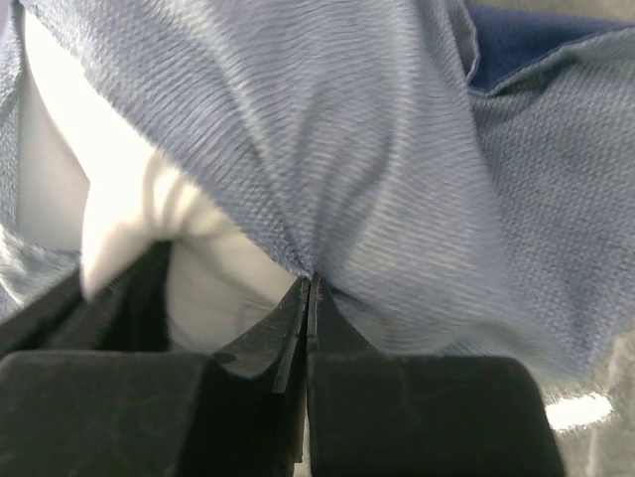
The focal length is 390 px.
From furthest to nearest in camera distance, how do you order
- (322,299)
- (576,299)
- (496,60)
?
(496,60) > (576,299) > (322,299)

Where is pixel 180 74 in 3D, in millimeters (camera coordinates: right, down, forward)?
(-45, -50, 120)

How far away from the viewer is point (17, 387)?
0.106ft

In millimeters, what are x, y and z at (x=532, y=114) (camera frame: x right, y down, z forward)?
(80, -47, 151)

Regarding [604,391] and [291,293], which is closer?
[291,293]

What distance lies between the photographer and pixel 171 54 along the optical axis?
4.75 inches

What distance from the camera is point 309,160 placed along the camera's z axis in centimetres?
12.6

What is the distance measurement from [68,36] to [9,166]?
81 millimetres

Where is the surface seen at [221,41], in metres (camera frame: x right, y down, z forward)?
(-0.033, -0.062, 0.123)

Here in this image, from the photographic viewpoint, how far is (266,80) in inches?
4.87

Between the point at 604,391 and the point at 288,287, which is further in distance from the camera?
the point at 604,391

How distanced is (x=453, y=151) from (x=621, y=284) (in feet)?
0.246

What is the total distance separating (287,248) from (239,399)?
0.083 meters

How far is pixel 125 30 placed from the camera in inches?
4.74

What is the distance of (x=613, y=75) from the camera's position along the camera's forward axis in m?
0.145

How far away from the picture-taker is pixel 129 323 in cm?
13.5

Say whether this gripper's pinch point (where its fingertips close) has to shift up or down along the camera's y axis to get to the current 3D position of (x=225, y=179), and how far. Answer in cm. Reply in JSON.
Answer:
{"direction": "up", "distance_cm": 3.6}

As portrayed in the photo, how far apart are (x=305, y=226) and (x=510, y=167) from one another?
0.086 m

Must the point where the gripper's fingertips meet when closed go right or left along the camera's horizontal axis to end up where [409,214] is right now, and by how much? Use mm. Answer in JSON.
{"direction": "right", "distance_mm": 32}

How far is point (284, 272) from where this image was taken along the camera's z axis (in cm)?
13.9

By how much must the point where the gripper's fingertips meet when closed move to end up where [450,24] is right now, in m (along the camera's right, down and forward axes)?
(0.057, -0.107, 0.012)

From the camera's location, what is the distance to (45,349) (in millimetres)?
119

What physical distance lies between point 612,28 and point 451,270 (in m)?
0.128

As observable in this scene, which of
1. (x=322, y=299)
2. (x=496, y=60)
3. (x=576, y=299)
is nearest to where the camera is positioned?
(x=322, y=299)

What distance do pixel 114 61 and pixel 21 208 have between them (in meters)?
0.096

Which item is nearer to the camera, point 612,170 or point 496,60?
point 612,170

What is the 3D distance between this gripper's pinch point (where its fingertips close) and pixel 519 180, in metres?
0.090
